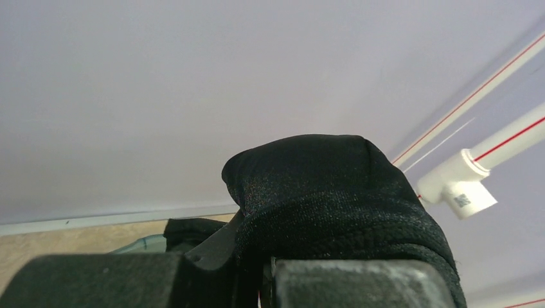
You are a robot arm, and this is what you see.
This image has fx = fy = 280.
What distance is the surface at 463,43 from the camera at?
(1) 2341 millimetres
(2) 490 millimetres
(3) 1071 millimetres
-> 2
Using depth, how far is the surface at 527,227 from the surface at 76,239?
(1) 952 millimetres
(2) 659 millimetres
(3) 457 millimetres
(4) 316 millimetres
-> 1
How far away from the viewer does the surface at 189,215 sit?
(1) 1260 millimetres
(2) 614 millimetres
-> 2
